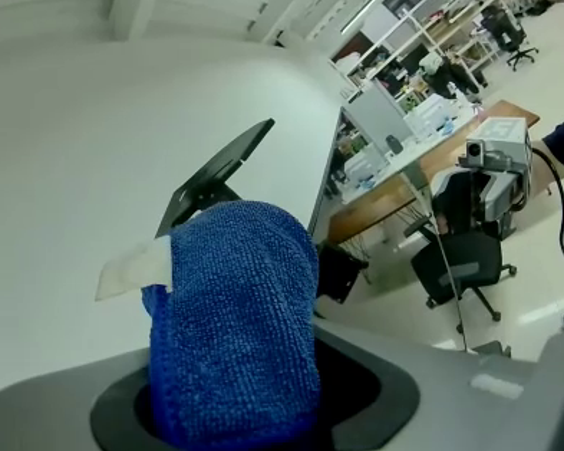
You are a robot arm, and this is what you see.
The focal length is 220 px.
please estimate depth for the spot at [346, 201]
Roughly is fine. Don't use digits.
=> eight feet
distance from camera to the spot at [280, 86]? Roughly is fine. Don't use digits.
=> five feet
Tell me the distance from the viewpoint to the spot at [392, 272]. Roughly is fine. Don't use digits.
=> seven feet
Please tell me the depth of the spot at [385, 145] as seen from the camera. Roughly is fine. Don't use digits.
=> eight feet
